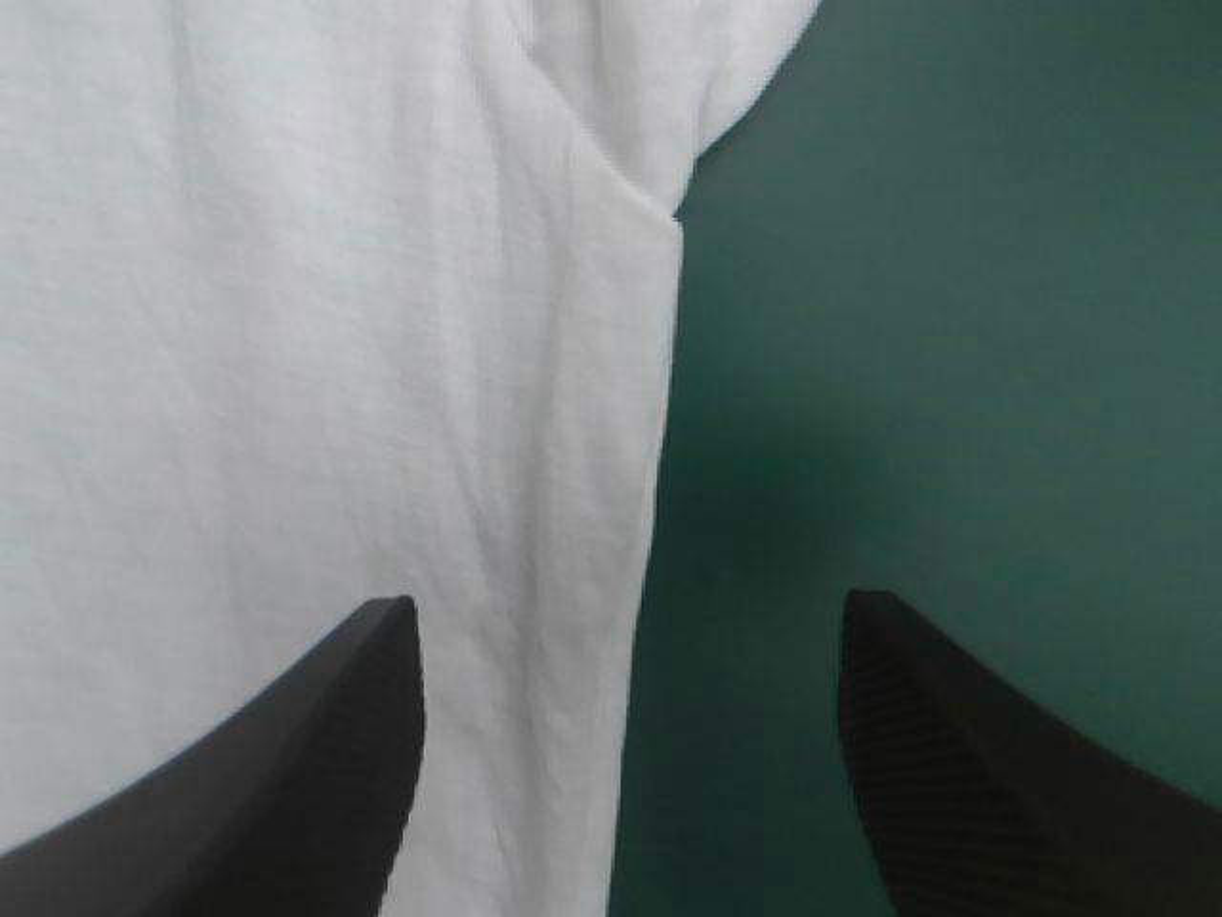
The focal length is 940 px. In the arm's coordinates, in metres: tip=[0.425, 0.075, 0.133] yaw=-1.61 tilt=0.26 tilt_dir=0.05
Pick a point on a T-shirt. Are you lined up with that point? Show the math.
T-shirt: pixel (340, 256)
Going straight down, the gripper lands at: (622, 558)
Gap right in the picture ≈ -0.051 m
Gap up in the picture ≈ 0.054 m
Picture right, in the arm's axes = (cos(yaw), sin(yaw)) = (cos(-1.61), sin(-1.61)) = (-0.039, -0.999)
Picture up, in the arm's axes = (-sin(yaw), cos(yaw)) = (0.999, -0.039)
Move = gap right * picture right + gap up * picture up = -0.051 * (-0.039, -0.999) + 0.054 * (0.999, -0.039) = (0.056, 0.049) m
Target = tip + move = (0.425, 0.075) + (0.056, 0.049) = (0.481, 0.124) m
Distance to move = sqrt(0.056^2 + 0.049^2) = 0.074 m
Lined up (within 0.02 m)? 0.074 >= 0.02, so no
